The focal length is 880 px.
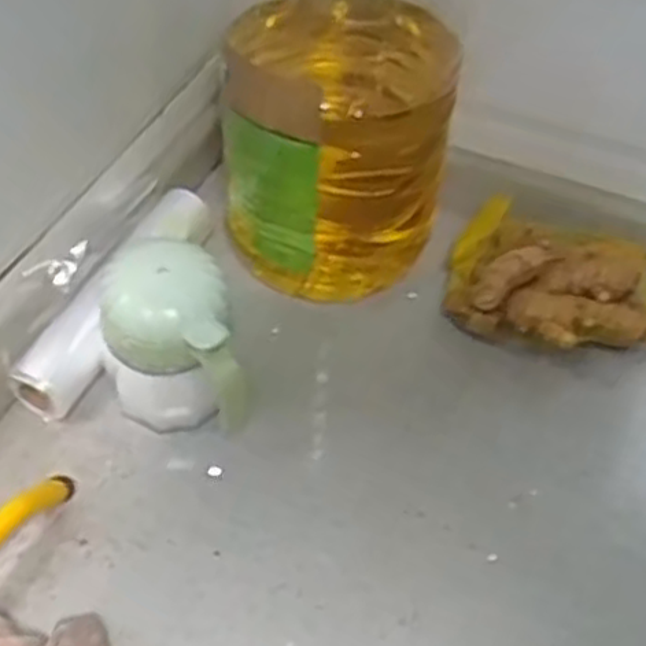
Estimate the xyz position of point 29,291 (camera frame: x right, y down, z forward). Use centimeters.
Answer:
(-19.4, -2.1, 56.8)

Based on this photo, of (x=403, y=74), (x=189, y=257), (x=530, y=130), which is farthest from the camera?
(x=530, y=130)

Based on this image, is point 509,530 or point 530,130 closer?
point 509,530

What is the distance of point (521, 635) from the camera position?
1.662 feet

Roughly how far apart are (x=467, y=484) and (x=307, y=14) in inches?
12.61

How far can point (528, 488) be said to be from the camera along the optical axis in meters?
0.574

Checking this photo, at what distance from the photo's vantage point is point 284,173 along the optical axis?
1.866 feet

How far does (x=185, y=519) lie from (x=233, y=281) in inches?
8.82

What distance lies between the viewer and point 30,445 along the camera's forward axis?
569 millimetres

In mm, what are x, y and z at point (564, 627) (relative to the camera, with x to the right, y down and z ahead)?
(136, 173, 512)

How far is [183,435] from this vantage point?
1.881 feet

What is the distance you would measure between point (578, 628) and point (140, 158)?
0.496 m

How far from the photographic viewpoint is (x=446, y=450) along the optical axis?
1.925 ft

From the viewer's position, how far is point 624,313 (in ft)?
2.028

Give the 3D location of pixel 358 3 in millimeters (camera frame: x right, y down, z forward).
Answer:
(24, -218, 599)

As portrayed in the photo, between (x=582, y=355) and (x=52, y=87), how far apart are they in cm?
46.9

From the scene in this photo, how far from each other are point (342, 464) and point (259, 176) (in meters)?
0.196

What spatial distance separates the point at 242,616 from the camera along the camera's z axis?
506mm

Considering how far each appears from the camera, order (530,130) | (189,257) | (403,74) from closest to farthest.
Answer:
(189,257), (403,74), (530,130)

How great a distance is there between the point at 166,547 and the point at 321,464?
112 mm

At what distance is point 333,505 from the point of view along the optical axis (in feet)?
1.822

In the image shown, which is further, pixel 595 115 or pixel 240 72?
pixel 595 115
